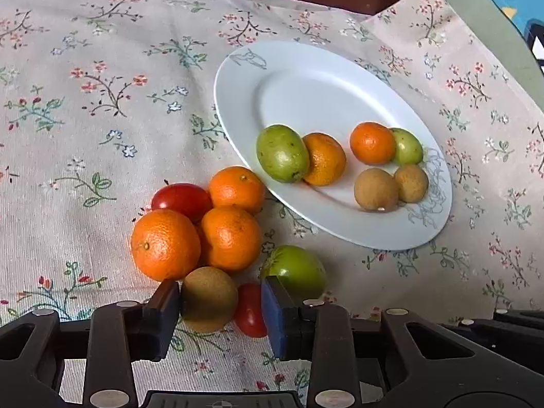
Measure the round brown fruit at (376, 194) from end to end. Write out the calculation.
Physical size ≈ 2.7 cm
Edges: (376, 167), (376, 211)
Size in the image = 211 - 167 = 44 px
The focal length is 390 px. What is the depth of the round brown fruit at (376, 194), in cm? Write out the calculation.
Distance = focal length · physical size / size in the image = 390 · 2.7 / 44 = 23.9 cm
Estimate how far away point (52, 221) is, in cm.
17.9
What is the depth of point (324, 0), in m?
0.401
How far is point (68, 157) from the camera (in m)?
0.205
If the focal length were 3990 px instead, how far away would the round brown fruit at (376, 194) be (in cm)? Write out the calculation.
Distance = focal length · physical size / size in the image = 3990 · 2.7 / 44 = 244.8 cm
